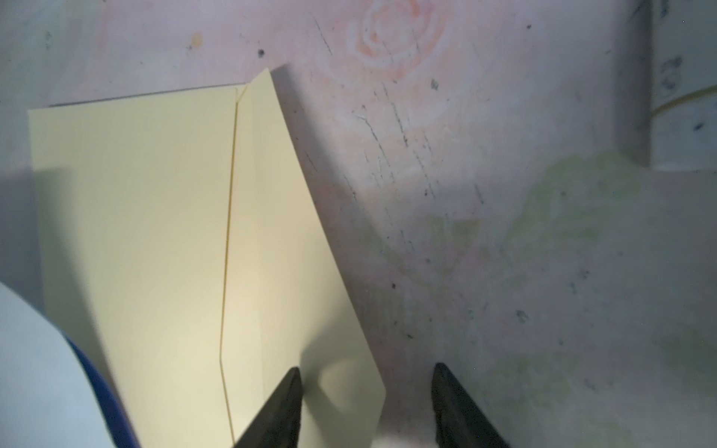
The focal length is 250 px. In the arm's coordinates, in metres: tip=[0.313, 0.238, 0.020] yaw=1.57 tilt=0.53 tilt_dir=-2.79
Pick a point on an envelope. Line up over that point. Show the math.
Envelope: at (195, 291)
Going straight down, the gripper lands at: (362, 377)
Offset right in the image ≈ -0.073 m
Offset up in the image ≈ 0.028 m
Image right, in the arm's axes = (cos(yaw), sin(yaw)) = (cos(1.57), sin(1.57)) = (0.001, 1.000)
Image up, in the arm's axes = (-sin(yaw), cos(yaw)) = (-1.000, 0.001)
Move = offset right × image right + offset up × image up = -0.073 × (0.001, 1.000) + 0.028 × (-1.000, 0.001) = (-0.028, -0.073) m
Target = tip + move = (0.313, 0.238) + (-0.028, -0.073) = (0.285, 0.165) m
Distance to move = √((-0.028)² + (-0.073)²) = 0.078 m
Lined up before moving (within 0.02 m)? 0.078 ≥ 0.02, so no
